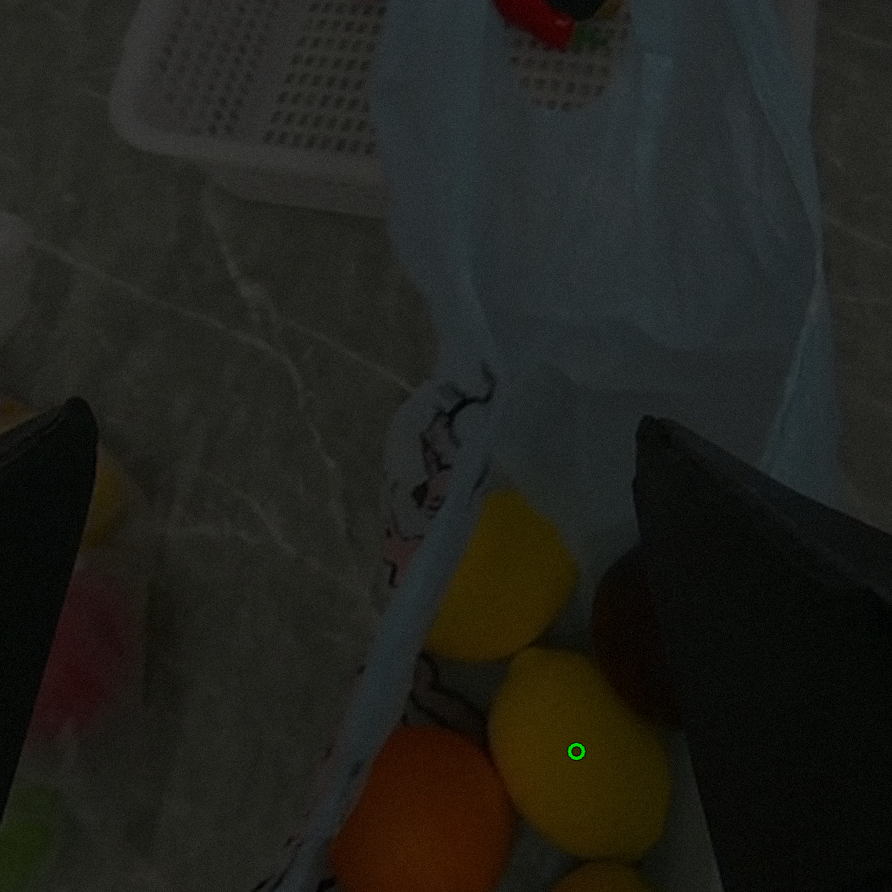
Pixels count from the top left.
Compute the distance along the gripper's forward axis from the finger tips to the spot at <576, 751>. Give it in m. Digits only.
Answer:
0.025
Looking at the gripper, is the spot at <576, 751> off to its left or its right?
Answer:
right
